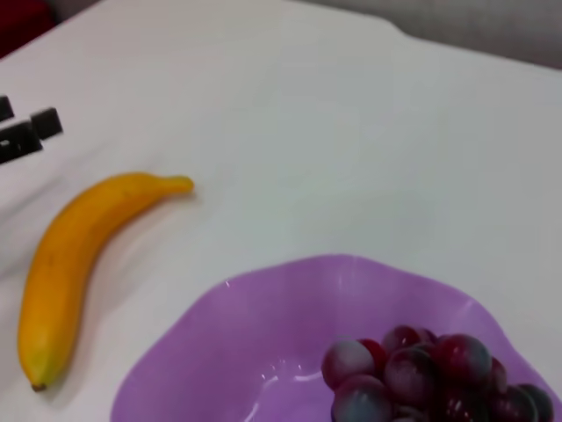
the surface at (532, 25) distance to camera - 20.4 inches
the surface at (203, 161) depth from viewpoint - 19.2 inches
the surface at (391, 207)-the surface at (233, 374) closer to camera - The surface at (233, 374)
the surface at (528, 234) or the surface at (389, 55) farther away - The surface at (389, 55)
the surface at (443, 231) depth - 15.3 inches
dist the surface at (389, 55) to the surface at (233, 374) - 15.3 inches
